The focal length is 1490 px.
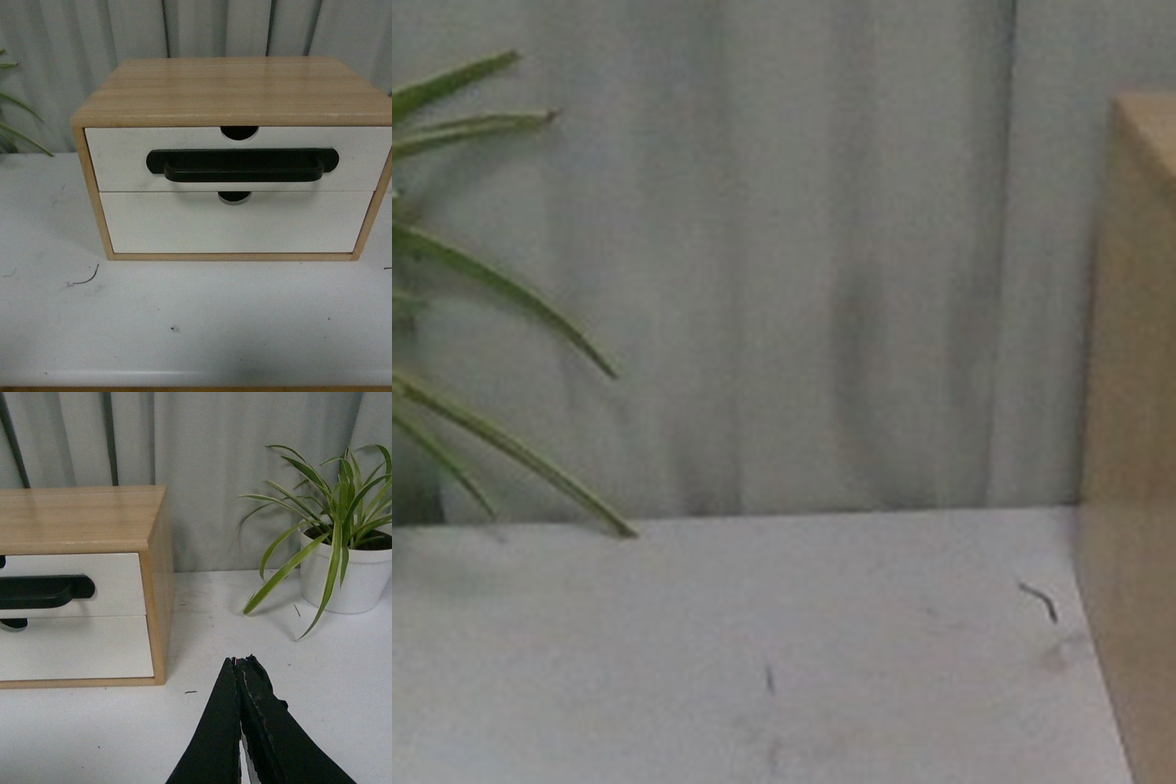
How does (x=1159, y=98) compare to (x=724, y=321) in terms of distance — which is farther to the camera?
(x=724, y=321)

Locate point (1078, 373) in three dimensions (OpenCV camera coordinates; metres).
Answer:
(0.131, -0.007, 0.664)

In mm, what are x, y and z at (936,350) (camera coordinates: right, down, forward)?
(68, -17, 669)

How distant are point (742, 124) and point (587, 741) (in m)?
0.254

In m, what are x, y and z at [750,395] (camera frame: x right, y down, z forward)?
(-0.015, 0.003, 0.678)

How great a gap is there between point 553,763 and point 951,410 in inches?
9.96

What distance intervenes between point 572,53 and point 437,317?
5.01 inches

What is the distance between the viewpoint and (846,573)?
655 mm

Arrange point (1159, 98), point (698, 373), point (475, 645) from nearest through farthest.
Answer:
point (1159, 98)
point (475, 645)
point (698, 373)

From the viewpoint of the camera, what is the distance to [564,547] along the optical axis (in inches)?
26.92

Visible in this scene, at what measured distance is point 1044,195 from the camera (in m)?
0.624

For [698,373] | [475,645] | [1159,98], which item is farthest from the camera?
[698,373]

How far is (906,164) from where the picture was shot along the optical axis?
631mm

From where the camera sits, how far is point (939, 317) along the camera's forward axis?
663mm

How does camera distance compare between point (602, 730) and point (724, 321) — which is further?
point (724, 321)

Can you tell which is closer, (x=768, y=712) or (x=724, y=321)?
(x=768, y=712)

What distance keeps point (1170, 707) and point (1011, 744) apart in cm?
9.8

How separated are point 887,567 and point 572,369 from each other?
0.165m

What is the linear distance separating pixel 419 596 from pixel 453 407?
0.083 meters

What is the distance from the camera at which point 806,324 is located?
66.1 centimetres

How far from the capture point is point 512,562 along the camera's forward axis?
67.0cm

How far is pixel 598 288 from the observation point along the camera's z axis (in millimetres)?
657

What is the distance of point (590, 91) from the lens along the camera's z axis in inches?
24.42
